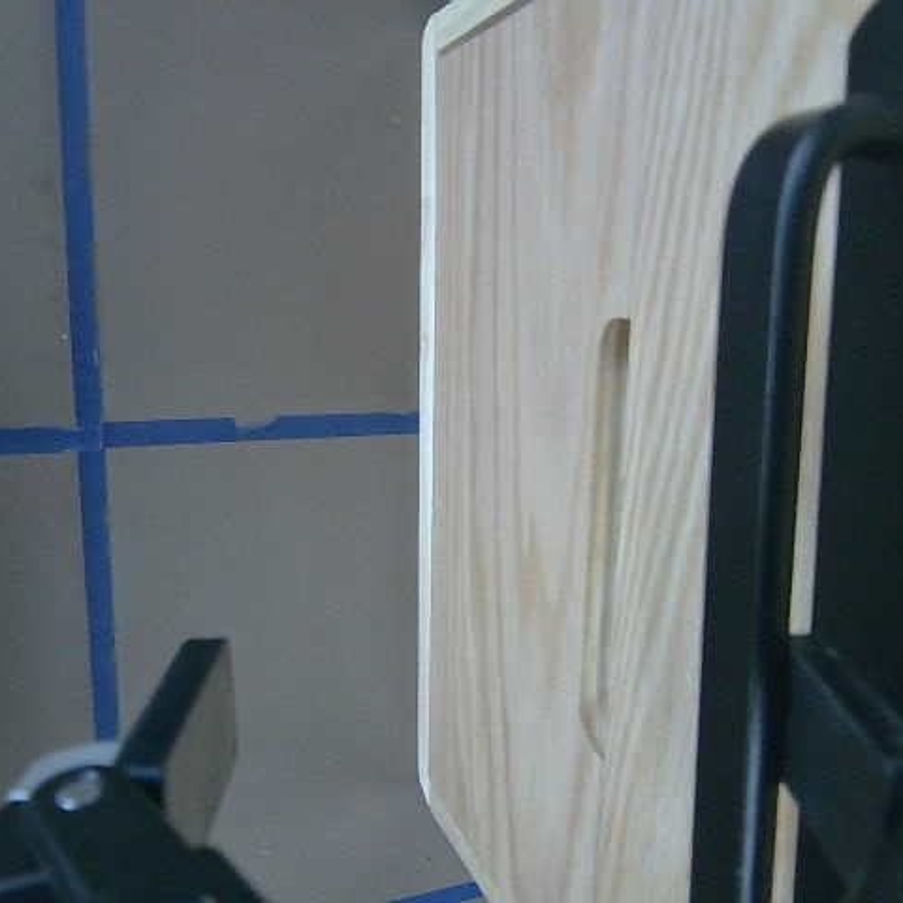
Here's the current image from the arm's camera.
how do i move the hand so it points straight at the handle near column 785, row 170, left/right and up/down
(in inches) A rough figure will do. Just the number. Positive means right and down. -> (+2, -3)
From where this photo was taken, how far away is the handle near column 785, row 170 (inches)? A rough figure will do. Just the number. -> 5
